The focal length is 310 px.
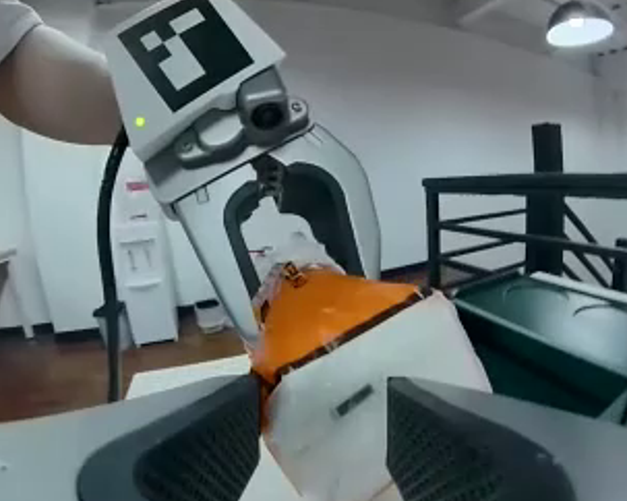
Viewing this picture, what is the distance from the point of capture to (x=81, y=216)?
209.2 centimetres

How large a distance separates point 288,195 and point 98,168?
2.526 metres

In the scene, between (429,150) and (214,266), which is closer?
(214,266)

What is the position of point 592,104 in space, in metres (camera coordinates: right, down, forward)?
(3.996, -2.019, 3.269)

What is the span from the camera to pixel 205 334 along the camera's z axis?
2351 mm

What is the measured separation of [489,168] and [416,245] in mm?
1185

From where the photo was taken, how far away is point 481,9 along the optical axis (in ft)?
7.799

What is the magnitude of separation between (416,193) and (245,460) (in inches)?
115.87

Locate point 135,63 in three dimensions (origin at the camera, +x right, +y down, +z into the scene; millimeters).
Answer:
(-87, -90, 125)

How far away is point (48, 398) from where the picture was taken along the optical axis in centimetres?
152.7

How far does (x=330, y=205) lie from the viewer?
7.78 inches

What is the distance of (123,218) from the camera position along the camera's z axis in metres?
2.037

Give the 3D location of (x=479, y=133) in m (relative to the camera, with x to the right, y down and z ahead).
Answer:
(1.714, -1.192, 2.866)

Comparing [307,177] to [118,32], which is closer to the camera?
[118,32]

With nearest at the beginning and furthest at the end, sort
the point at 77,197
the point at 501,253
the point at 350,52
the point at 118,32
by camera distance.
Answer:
the point at 118,32 → the point at 77,197 → the point at 350,52 → the point at 501,253

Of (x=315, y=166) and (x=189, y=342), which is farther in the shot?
(x=189, y=342)

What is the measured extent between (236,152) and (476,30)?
12.852 ft

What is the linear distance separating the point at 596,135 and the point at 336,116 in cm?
398.2

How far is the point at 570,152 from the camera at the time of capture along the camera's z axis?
3236 mm

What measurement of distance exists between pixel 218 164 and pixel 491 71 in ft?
12.467

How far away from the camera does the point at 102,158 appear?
6.734ft

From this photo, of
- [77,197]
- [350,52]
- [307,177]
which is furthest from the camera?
[350,52]

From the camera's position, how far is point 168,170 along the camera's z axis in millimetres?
160
